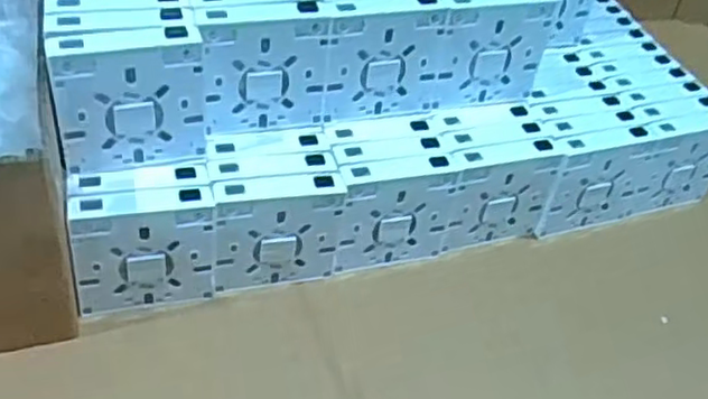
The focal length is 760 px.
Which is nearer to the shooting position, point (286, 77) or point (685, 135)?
point (286, 77)

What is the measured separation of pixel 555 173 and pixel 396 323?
166 mm

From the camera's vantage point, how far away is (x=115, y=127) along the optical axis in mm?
460

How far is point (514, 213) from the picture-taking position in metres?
0.59

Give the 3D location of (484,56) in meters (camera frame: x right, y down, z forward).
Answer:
(0.096, -0.106, 0.560)

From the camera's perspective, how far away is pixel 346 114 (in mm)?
550

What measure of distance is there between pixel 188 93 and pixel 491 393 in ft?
0.88

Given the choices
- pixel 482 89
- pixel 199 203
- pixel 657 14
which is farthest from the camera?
pixel 657 14

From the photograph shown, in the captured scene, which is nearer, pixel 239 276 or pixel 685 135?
pixel 239 276

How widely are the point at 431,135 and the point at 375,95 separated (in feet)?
0.16

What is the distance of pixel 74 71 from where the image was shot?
42.5cm

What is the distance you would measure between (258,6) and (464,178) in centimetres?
18.6

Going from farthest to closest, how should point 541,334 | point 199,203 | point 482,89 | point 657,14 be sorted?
point 657,14
point 482,89
point 541,334
point 199,203

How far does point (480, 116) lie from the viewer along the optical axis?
1.905 feet

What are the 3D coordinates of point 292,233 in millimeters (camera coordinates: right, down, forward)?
(-41, 23, 510)

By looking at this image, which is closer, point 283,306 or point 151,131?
point 151,131

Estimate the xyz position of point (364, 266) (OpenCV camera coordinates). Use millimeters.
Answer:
(8, 50, 563)

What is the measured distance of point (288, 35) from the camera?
0.49 meters

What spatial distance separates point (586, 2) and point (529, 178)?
18.5 cm

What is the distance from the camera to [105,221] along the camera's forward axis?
0.46 meters

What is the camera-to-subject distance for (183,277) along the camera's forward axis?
1.649 feet

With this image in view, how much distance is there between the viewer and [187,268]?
499mm

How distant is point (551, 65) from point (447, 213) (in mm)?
187
